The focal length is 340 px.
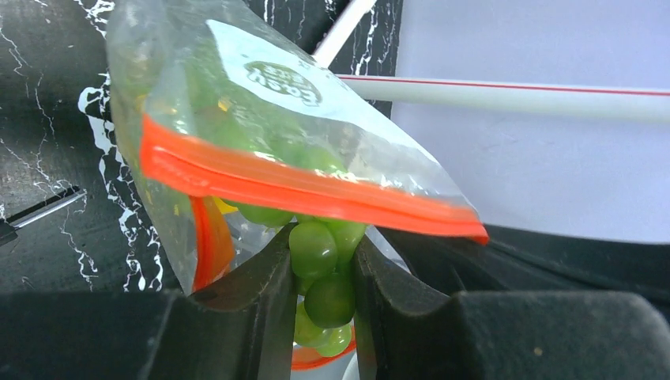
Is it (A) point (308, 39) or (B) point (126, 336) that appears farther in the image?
(A) point (308, 39)

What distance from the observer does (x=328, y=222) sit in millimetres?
123

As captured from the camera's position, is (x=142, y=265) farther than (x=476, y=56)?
No

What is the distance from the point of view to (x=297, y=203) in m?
0.10

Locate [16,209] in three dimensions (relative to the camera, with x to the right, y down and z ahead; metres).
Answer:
(-0.217, 0.011, 0.234)

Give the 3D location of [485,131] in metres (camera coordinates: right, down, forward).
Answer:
(0.294, -0.115, 0.638)

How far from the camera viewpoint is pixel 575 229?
23.24 inches

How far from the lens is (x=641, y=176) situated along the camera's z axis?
52.2 centimetres

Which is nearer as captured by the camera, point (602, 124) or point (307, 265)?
point (307, 265)

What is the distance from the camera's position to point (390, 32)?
1.984 feet

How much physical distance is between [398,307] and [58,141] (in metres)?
0.28

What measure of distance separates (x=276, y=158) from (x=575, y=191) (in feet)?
2.12

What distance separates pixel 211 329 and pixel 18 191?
0.27 m

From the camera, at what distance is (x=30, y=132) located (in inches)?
9.05

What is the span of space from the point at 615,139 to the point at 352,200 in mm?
617

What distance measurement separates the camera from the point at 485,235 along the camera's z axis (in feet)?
0.43

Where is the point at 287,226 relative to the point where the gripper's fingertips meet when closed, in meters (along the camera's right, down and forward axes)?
(-0.014, -0.005, -0.015)

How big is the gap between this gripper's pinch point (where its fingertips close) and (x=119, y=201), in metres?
0.23

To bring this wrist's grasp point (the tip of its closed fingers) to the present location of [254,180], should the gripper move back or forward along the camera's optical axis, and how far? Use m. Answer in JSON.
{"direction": "back", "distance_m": 0.052}

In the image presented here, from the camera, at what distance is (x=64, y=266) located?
0.27 meters

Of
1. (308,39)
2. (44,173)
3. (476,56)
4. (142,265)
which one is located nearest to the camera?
(44,173)

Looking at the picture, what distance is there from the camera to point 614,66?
0.51m

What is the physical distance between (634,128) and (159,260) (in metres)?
0.68

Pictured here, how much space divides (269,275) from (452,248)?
0.253ft

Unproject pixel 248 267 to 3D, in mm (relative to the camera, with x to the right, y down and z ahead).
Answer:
(-23, 21, 96)

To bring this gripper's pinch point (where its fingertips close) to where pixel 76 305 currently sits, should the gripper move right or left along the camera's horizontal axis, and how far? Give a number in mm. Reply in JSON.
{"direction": "left", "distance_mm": 22}

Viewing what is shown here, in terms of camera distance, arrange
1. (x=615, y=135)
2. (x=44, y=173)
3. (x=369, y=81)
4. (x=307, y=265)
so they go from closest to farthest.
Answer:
(x=307, y=265) → (x=44, y=173) → (x=369, y=81) → (x=615, y=135)
